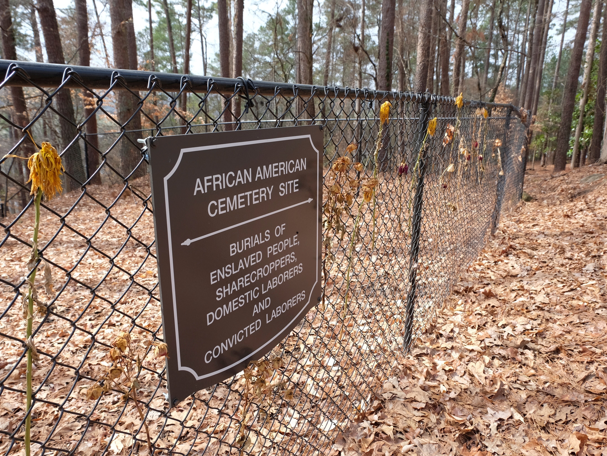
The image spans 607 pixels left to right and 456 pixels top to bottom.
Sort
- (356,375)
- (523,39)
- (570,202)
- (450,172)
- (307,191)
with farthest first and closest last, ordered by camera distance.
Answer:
1. (523,39)
2. (570,202)
3. (450,172)
4. (356,375)
5. (307,191)

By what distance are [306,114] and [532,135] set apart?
79.3 feet

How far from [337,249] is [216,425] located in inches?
44.8

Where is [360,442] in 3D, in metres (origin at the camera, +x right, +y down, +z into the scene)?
(0.35, 1.31, 2.39)

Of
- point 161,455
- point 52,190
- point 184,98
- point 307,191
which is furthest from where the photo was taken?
point 184,98

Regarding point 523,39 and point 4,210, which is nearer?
point 4,210

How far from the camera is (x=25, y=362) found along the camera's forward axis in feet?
11.8

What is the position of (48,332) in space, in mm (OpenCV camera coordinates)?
(-2624, 1076, 4033)

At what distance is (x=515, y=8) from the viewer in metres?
34.2

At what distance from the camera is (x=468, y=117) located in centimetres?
437

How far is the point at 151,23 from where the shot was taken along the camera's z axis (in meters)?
25.0

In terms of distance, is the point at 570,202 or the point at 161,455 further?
the point at 570,202

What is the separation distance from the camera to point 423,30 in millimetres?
9567

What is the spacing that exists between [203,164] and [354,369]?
2450 mm

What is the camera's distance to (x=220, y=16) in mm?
12221

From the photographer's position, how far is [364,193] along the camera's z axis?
219cm

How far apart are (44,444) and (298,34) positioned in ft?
45.7

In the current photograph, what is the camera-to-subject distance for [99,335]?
3.96 m

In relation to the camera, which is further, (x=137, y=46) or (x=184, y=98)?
(x=137, y=46)

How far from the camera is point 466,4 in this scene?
1272cm

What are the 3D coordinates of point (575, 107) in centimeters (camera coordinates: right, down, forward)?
(1487, -658, 2126)

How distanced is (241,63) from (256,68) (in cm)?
2033

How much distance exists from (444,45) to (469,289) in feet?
38.3
